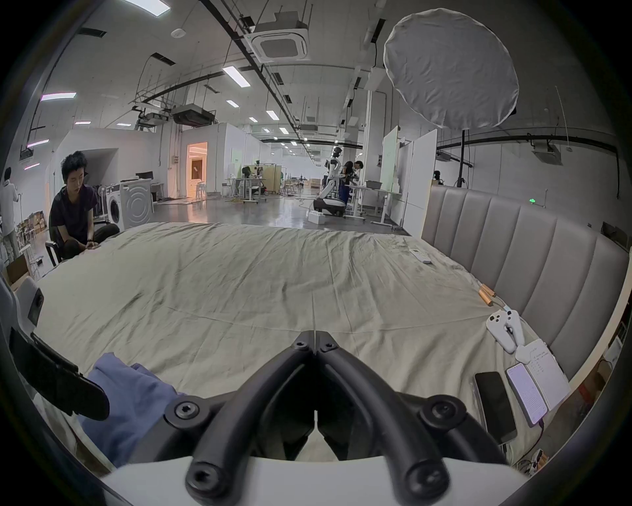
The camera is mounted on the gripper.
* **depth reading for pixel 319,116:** 6.328 m.
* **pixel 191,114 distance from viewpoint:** 4.310 m.
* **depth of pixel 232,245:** 0.725 m.
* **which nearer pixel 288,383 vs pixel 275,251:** Pixel 288,383.
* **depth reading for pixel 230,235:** 0.839 m.
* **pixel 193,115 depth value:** 4.380 m.
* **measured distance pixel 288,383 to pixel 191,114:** 7.764 m.
